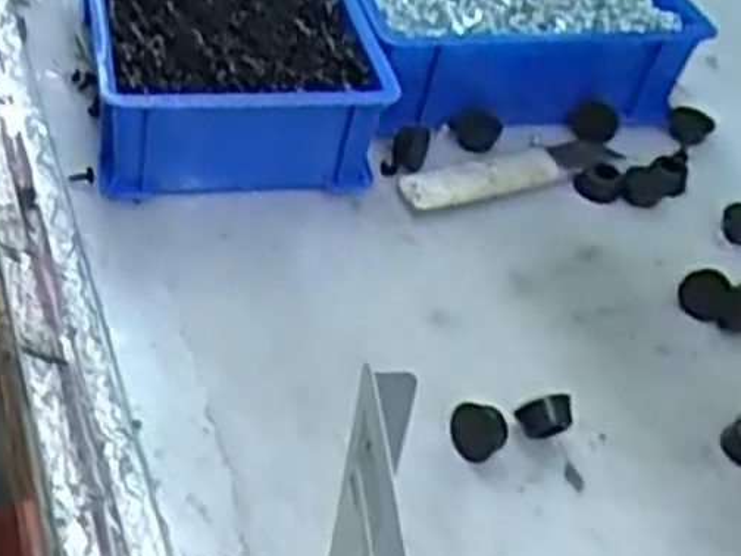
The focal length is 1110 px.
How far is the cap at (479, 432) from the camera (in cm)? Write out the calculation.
Edges: (479, 403), (479, 463)
True size ≈ 2.5 cm
Size in the image = 463 − 403 = 60 px
Distance from the camera = focal length × true size ÷ size in the image = 1110 × 2.5 ÷ 60 = 46.2 cm
